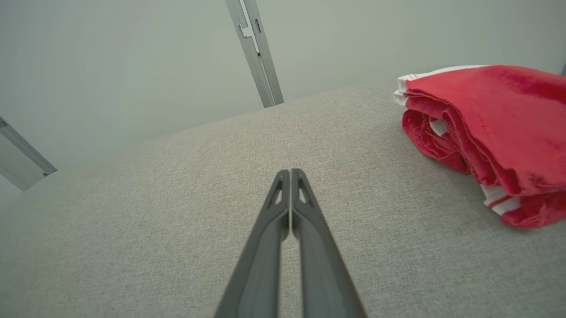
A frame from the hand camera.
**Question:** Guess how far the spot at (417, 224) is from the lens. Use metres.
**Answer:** 0.178 metres

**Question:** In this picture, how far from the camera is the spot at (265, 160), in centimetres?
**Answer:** 29.2 centimetres

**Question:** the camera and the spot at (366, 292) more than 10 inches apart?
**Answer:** No

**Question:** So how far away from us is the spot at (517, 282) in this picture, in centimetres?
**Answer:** 13.4 centimetres

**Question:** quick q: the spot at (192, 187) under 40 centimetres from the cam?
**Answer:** Yes

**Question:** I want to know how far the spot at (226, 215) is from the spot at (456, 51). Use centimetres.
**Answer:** 81.7 centimetres

